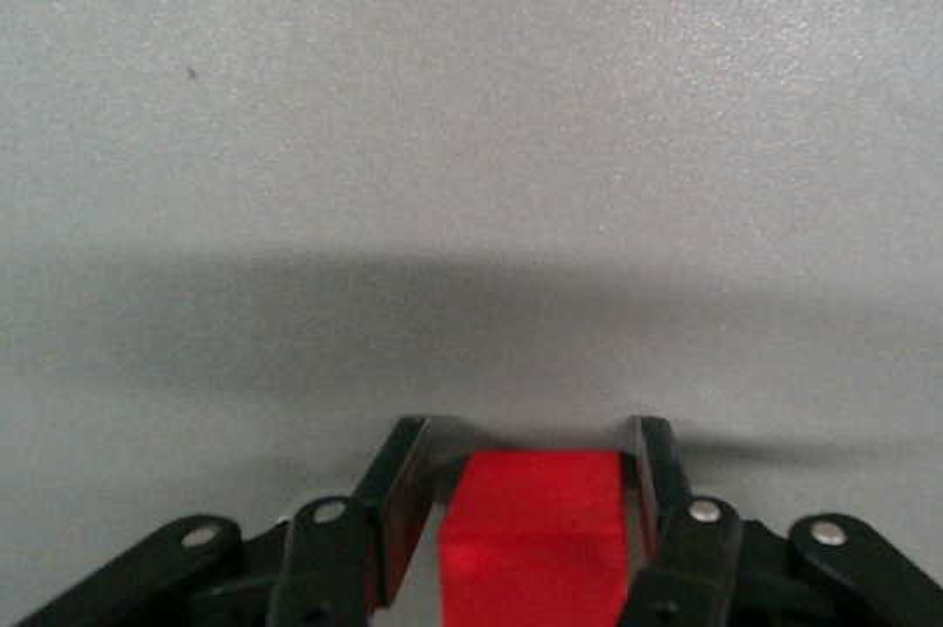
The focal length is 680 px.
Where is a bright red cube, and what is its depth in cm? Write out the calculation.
Position in the image: (532, 535)
Endpoints: (438, 545), (630, 545)
Size in pixels = 630 - 438 = 192 px
Physical size ≈ 3.5 cm
Depth = focal length × physical size / size in pixels = 680 × 3.5 / 192 = 12.4 cm
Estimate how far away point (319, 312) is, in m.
0.156
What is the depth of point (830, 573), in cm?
9.7
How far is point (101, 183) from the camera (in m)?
0.156
